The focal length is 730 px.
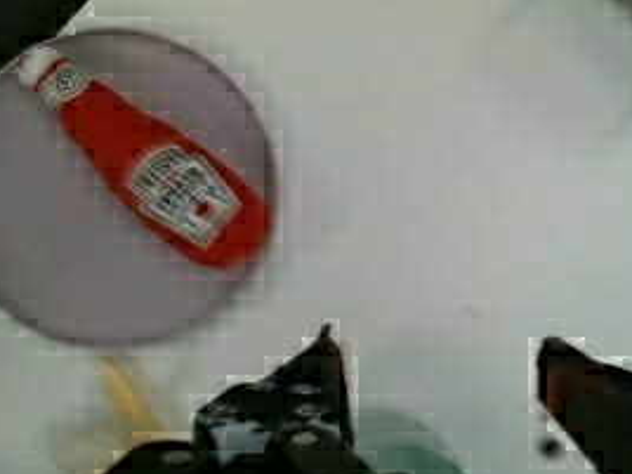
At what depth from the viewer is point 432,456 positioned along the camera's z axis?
588 millimetres

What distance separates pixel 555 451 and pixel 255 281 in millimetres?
272

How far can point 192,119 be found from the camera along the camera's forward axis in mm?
581

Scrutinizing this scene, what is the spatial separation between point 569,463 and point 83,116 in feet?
1.523

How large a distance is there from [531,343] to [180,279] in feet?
0.931

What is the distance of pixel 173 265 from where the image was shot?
577mm

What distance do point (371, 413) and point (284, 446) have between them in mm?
496

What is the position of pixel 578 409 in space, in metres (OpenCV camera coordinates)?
(0.056, 0.037, 0.160)

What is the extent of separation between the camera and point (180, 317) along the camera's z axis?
57.8 centimetres

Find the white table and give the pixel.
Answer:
(453, 182)

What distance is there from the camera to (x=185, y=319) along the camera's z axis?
1.895 ft

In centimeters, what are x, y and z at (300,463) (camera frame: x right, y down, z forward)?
(-0.2, 3.1, 10.1)

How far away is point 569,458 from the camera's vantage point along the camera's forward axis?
1.934ft

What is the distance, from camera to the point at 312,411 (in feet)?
0.406

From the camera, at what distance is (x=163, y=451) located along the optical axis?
0.340 feet
